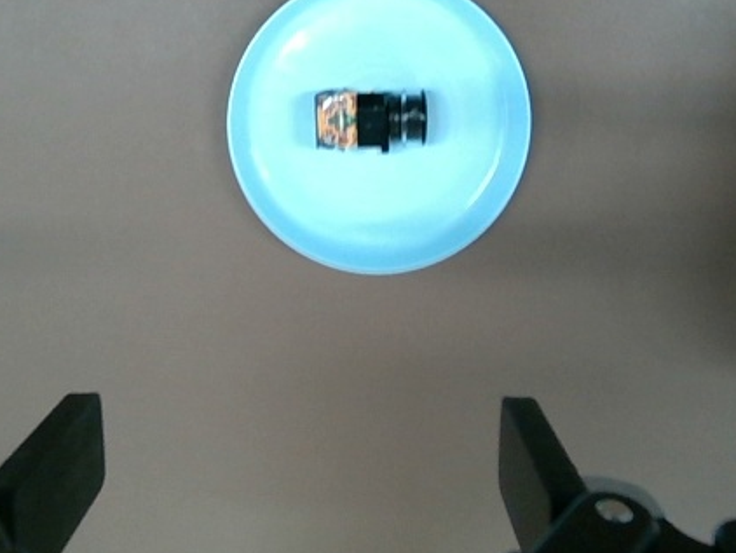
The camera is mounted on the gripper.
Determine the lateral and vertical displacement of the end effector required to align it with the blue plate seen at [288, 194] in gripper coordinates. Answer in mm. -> left: 26, up: 28
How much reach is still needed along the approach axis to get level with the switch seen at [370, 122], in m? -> 0.247
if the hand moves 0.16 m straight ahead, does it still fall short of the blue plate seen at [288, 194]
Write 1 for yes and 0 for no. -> 1
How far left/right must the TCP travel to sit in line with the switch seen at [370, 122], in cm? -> right: 2.6
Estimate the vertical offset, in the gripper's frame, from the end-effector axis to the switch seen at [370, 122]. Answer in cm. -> up: 7.4
